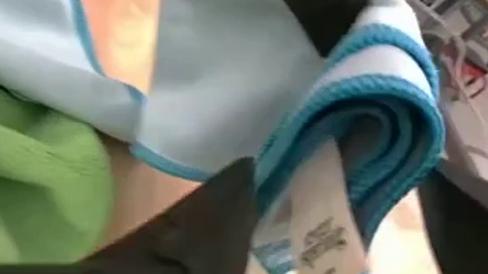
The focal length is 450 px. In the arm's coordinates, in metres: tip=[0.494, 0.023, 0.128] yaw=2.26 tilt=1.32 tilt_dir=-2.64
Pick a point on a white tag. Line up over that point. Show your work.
White tag: at (319, 240)
Going straight down, the gripper lands at: (336, 173)
Gap right in the image ≈ -0.001 m
Gap up in the image ≈ -0.016 m
Image right, in the arm's axes = (cos(yaw), sin(yaw)) = (cos(2.26), sin(2.26)) = (-0.636, 0.772)
Image up, in the arm's axes = (-sin(yaw), cos(yaw)) = (-0.772, -0.636)
Move = gap right × image right + gap up × image up = -0.001 × (-0.636, 0.772) + (-0.016) × (-0.772, -0.636) = (0.013, 0.009) m
Target = tip + move = (0.494, 0.023) + (0.013, 0.009) = (0.507, 0.032) m
Length of the move = √(0.013² + 0.009²) = 0.016 m
Lined up before moving (within 0.02 m)? 0.016 < 0.02, so yes
